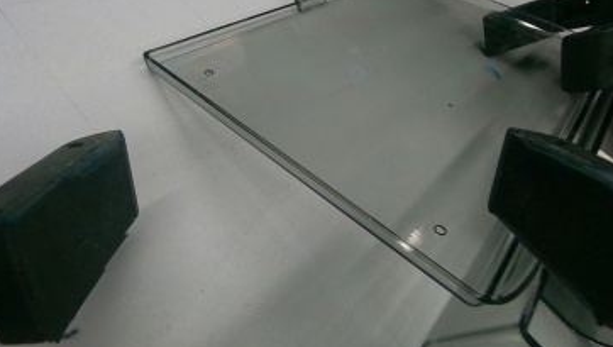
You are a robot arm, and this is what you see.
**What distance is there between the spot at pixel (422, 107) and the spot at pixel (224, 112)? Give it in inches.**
About 3.8 in.

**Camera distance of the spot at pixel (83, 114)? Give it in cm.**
About 10.9 cm.

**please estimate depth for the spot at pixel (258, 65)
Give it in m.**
About 0.147 m.

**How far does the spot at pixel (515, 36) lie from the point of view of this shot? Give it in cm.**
About 21.3 cm.

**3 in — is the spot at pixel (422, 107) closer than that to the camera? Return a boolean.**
False

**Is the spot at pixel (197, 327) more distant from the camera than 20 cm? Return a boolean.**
False

